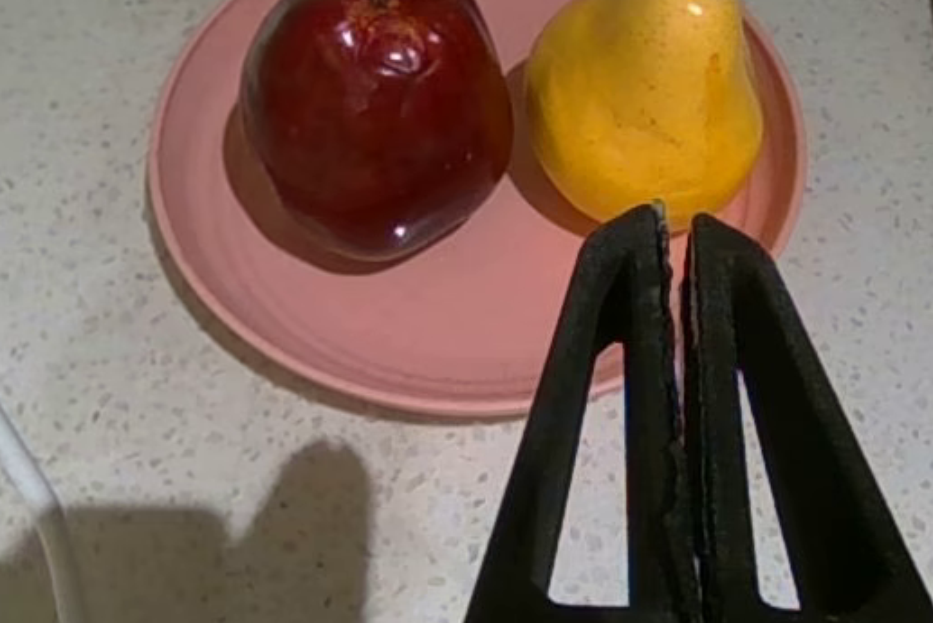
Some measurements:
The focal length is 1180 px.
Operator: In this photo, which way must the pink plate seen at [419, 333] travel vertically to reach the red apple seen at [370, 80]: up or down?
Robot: Up
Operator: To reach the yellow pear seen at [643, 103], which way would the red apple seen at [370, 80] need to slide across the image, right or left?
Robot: Right
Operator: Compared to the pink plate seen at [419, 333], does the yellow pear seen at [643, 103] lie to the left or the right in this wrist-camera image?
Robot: Right
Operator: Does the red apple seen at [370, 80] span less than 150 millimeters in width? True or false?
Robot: True
